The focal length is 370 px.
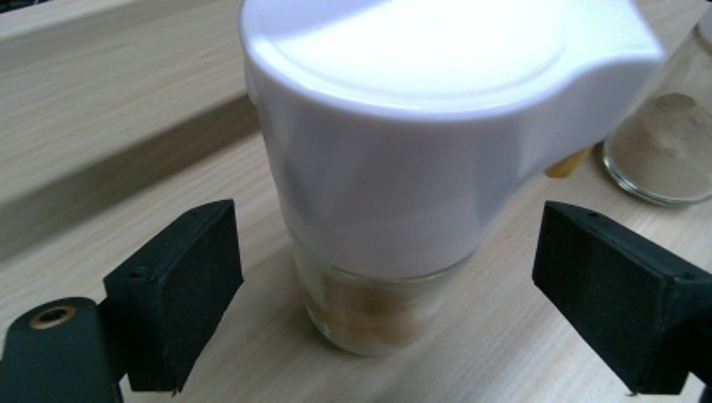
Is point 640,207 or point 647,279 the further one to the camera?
point 640,207

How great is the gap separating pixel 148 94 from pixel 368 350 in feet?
0.738

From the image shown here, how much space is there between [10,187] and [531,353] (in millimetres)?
278

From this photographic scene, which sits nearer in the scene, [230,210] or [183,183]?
[230,210]

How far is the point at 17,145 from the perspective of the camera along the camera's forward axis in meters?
0.217

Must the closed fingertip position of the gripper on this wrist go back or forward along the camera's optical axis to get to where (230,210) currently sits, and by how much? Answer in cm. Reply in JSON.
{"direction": "back", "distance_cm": 2.4}

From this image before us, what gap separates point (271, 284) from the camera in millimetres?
170

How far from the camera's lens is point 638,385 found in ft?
0.223

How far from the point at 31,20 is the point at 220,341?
337 millimetres

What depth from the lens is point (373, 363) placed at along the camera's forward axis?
0.151m

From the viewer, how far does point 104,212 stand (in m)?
0.190

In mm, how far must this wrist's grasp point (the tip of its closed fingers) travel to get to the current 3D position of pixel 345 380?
74

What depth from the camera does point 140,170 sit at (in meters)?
0.209

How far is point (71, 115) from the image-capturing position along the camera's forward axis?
235 mm

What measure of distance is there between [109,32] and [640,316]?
1.246 feet

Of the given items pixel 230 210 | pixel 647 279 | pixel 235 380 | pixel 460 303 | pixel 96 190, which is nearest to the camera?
pixel 647 279

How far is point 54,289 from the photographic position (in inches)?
6.46

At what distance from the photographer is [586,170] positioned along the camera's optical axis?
222mm

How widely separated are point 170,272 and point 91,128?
0.716ft

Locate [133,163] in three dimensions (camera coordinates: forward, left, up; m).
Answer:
(0.212, 0.130, 0.022)

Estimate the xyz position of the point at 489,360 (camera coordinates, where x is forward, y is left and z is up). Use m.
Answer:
(0.154, -0.056, -0.067)

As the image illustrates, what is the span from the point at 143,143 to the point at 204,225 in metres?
0.177

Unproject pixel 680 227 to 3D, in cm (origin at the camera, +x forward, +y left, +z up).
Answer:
(19.9, -17.9, -1.4)

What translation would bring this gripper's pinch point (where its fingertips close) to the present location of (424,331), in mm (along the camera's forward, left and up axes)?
(43, -19, -48)

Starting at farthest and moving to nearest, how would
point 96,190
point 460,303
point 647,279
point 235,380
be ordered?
point 96,190
point 460,303
point 235,380
point 647,279

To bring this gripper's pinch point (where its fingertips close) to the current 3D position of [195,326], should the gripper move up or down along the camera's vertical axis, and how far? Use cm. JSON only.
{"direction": "down", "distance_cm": 1.8}

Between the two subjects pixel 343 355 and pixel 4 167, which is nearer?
pixel 343 355
